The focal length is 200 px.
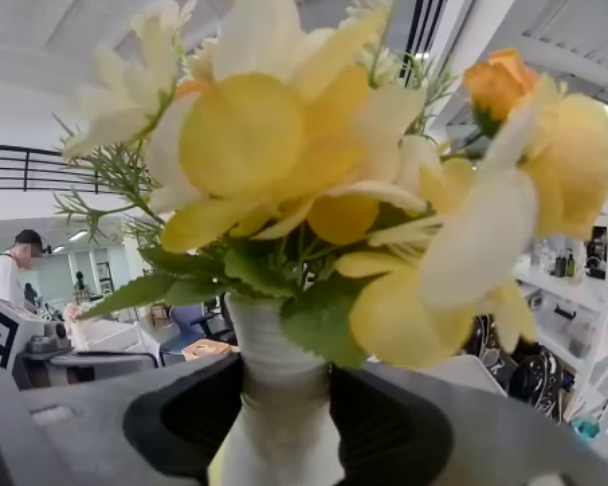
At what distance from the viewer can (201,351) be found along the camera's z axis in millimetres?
690

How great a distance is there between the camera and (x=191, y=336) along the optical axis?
161.2 cm

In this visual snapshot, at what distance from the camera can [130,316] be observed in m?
3.55

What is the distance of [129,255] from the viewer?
3.48 meters

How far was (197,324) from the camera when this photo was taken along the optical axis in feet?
5.45
